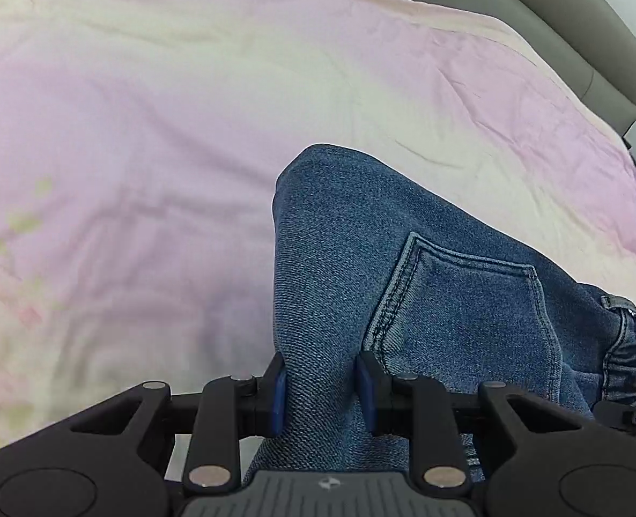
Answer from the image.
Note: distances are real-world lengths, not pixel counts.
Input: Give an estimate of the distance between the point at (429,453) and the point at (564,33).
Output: 146.6 cm
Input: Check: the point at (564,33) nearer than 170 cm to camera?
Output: yes
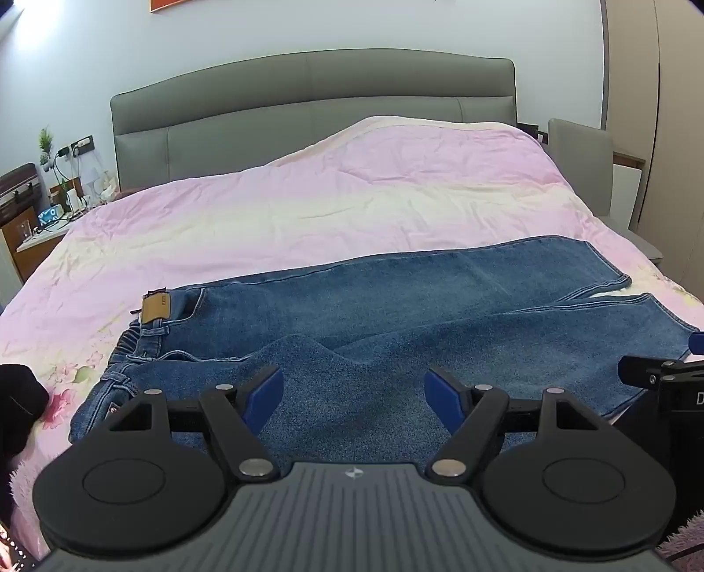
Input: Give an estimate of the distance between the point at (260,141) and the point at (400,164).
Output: 61.2 cm
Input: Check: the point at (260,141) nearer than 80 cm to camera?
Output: no
